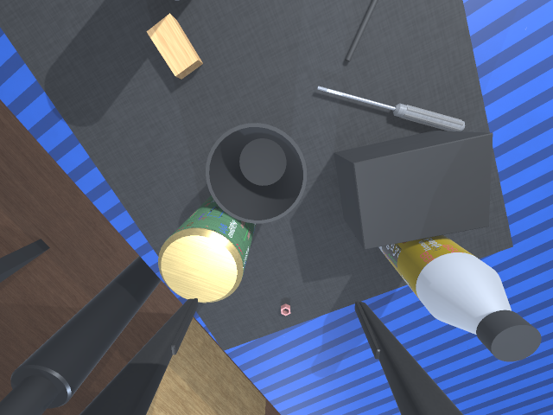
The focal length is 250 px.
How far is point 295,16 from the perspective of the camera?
24.1 cm

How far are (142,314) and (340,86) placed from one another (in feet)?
5.24

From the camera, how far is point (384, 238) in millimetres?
224

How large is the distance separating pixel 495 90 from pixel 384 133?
0.381ft

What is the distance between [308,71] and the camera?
25.6 centimetres

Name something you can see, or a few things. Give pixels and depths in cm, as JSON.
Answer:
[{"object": "block", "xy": [174, 47], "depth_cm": 23.7}, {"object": "bottle", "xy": [463, 294], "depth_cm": 18.4}, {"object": "cup", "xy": [256, 173], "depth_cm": 28.6}, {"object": "can", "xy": [206, 254], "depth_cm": 18.6}, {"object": "screwdriver", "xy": [412, 113], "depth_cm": 25.5}, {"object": "nut", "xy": [285, 311], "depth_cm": 34.7}]

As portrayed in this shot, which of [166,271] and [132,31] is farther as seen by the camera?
[132,31]

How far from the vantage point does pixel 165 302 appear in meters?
1.39

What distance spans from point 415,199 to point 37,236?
1713mm

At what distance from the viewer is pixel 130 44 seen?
0.25 metres

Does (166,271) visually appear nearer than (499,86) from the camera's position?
Yes

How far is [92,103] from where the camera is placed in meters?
0.27

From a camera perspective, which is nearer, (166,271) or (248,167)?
(166,271)

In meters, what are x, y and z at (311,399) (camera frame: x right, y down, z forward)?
(0.056, 0.307, 0.403)

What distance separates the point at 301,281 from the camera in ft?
1.10

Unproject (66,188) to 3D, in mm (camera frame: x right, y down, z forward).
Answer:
(-996, -92, 1194)

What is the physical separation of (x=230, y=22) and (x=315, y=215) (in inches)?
8.65

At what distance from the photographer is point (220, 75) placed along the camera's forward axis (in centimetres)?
25.9
